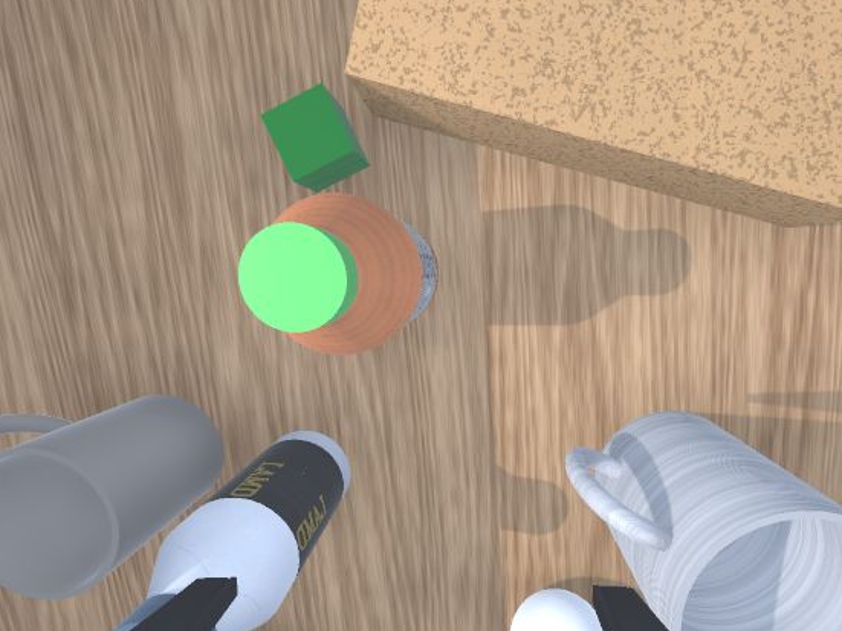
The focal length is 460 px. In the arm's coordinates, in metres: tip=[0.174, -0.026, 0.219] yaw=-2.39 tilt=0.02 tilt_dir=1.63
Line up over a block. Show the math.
Block: at (315, 139)
Where the gripper would land: (454, 379)
Error right in the image ≈ -0.066 m
Error up in the image ≈ 0.124 m
Image right, in the arm's axes = (cos(yaw), sin(yaw)) = (cos(-2.39), sin(-2.39)) = (-0.731, -0.683)
Image up, in the arm's axes = (-sin(yaw), cos(yaw)) = (0.683, -0.731)
Move = error right × image right + error up × image up = -0.066 × (-0.731, -0.683) + 0.124 × (0.683, -0.731) = (0.133, -0.046) m
Target = tip + move = (0.174, -0.026) + (0.133, -0.046) = (0.307, -0.072) m
Length of the move = √(0.133² + (-0.046)²) = 0.141 m
Lined up to begin with (within 0.02 m)? 0.141 ≥ 0.02, so no
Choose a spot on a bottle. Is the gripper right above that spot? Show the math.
Bottle: at (326, 278)
Where the gripper would land: (454, 379)
Error right in the image ≈ -0.029 m
Error up in the image ≈ 0.061 m
Image right, in the arm's axes = (cos(yaw), sin(yaw)) = (cos(-2.39), sin(-2.39)) = (-0.731, -0.683)
Image up, in the arm's axes = (-sin(yaw), cos(yaw)) = (0.683, -0.731)
Move = error right × image right + error up × image up = -0.029 × (-0.731, -0.683) + 0.061 × (0.683, -0.731) = (0.063, -0.025) m
Target = tip + move = (0.174, -0.026) + (0.063, -0.025) = (0.237, -0.051) m
Length of the move = √(0.063² + (-0.025)²) = 0.068 m
Lined up (within 0.02 m)? 0.068 ≥ 0.02, so no
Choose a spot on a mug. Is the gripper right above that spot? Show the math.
Mug: at (766, 587)
Where the gripper would land: (454, 379)
Error right in the image ≈ 0.159 m
Error up in the image ≈ -0.090 m
Image right, in the arm's axes = (cos(yaw), sin(yaw)) = (cos(-2.39), sin(-2.39)) = (-0.731, -0.683)
Image up, in the arm's axes = (-sin(yaw), cos(yaw)) = (0.683, -0.731)
Move = error right × image right + error up × image up = 0.159 × (-0.731, -0.683) + (-0.090) × (0.683, -0.731) = (-0.178, -0.043) m
Target = tip + move = (0.174, -0.026) + (-0.178, -0.043) = (-0.004, -0.069) m
Length of the move = √((-0.178)² + (-0.043)²) = 0.183 m
Lined up (within 0.02 m)? 0.183 ≥ 0.02, so no
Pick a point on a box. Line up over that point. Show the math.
Box: at (667, 78)
Where the gripper would land: (454, 379)
Error right in the image ≈ 0.089 m
Error up in the image ≈ 0.144 m
Image right, in the arm's axes = (cos(yaw), sin(yaw)) = (cos(-2.39), sin(-2.39)) = (-0.731, -0.683)
Image up, in the arm's axes = (-sin(yaw), cos(yaw)) = (0.683, -0.731)
Move = error right × image right + error up × image up = 0.089 × (-0.731, -0.683) + 0.144 × (0.683, -0.731) = (0.033, -0.166) m
Target = tip + move = (0.174, -0.026) + (0.033, -0.166) = (0.207, -0.192) m
Length of the move = √(0.033² + (-0.166)²) = 0.169 m
Lined up to begin with (within 0.02 m)? 0.169 ≥ 0.02, so no
